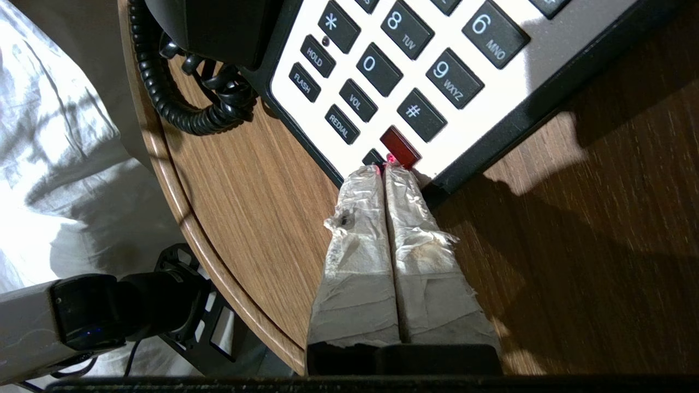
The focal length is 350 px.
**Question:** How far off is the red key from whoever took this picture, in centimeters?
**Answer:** about 12 cm

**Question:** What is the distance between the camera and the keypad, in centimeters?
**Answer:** about 11 cm

